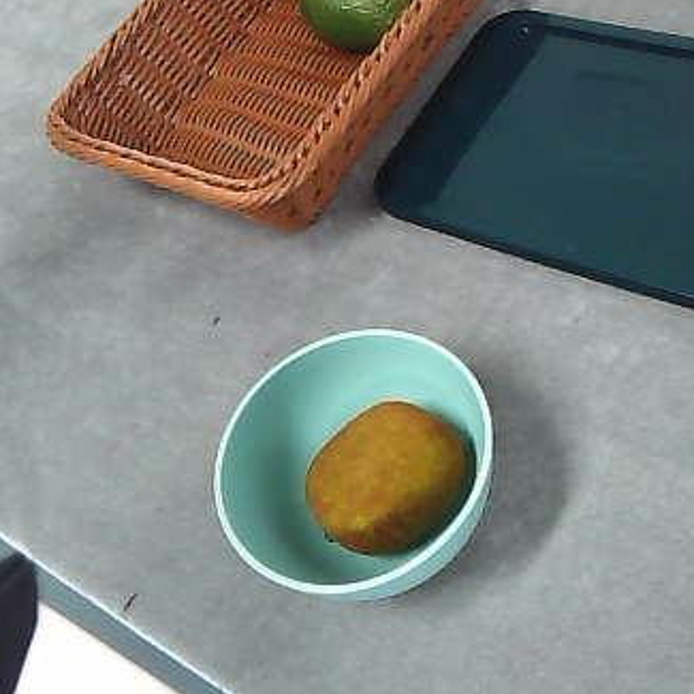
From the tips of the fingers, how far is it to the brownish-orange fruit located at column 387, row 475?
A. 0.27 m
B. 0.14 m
A
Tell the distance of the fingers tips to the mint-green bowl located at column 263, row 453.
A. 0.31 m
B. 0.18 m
A
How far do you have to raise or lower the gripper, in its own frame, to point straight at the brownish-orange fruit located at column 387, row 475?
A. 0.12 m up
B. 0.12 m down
B
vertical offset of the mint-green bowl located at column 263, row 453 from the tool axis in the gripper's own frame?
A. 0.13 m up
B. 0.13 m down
B
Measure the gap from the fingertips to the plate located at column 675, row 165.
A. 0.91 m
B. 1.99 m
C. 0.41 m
C
